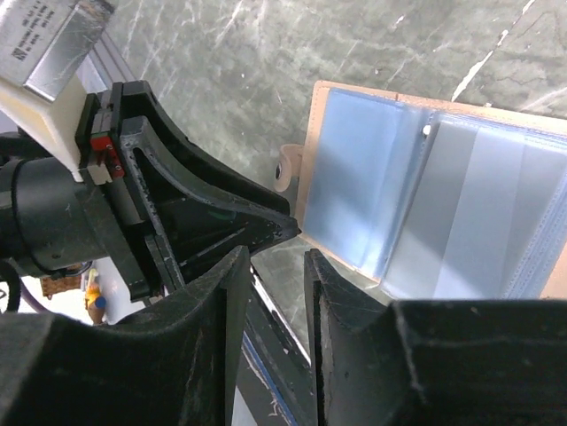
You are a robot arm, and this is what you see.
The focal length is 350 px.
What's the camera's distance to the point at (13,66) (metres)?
I'd estimate 0.108 m.
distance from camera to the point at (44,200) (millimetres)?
156 mm.
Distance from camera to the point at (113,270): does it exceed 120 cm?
no
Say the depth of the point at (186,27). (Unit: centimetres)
32.4 cm or so.
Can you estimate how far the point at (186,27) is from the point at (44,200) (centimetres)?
Looks like 23.7 cm.
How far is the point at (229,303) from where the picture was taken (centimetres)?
9.4 cm.
